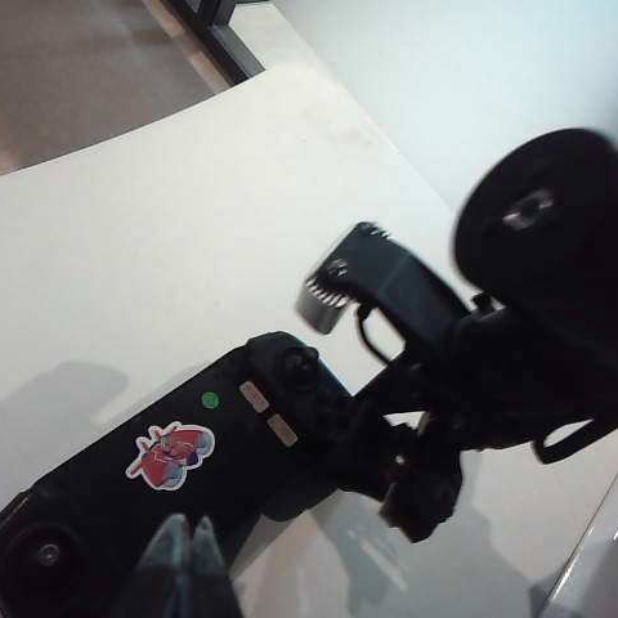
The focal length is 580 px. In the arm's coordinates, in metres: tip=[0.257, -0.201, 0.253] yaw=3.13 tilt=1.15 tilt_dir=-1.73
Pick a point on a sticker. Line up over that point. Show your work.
Sticker: at (168, 453)
Where the gripper would land: below the picture
Offset right in the picture ≈ 0.034 m
Offset up in the picture ≈ 0.096 m
Picture right, in the arm's axes = (cos(yaw), sin(yaw)) = (cos(3.13), sin(3.13)) = (-1.000, 0.012)
Picture up, in the arm's axes = (-sin(yaw), cos(yaw)) = (-0.012, -1.000)
Move = offset right × picture right + offset up × picture up = 0.034 × (-1.000, 0.012) + 0.096 × (-0.012, -1.000) = (-0.035, -0.096) m
Target = tip + move = (0.257, -0.201) + (-0.035, -0.096) = (0.222, -0.297) m
Distance to move = √((-0.035)² + (-0.096)²) = 0.102 m
Lined up to begin with (within 0.02 m)? 0.102 ≥ 0.02, so no
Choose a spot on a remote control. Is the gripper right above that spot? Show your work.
Remote control: at (120, 516)
Where the gripper would land: below the picture
Offset right in the picture ≈ 0.013 m
Offset up in the picture ≈ 0.061 m
Picture right, in the arm's axes = (cos(yaw), sin(yaw)) = (cos(3.13), sin(3.13)) = (-1.000, 0.012)
Picture up, in the arm's axes = (-sin(yaw), cos(yaw)) = (-0.012, -1.000)
Move = offset right × picture right + offset up × picture up = 0.013 × (-1.000, 0.012) + 0.061 × (-0.012, -1.000) = (-0.014, -0.061) m
Target = tip + move = (0.257, -0.201) + (-0.014, -0.061) = (0.243, -0.262) m
Distance to move = √((-0.014)² + (-0.061)²) = 0.063 m
Lined up (within 0.02 m)? 0.063 ≥ 0.02, so no
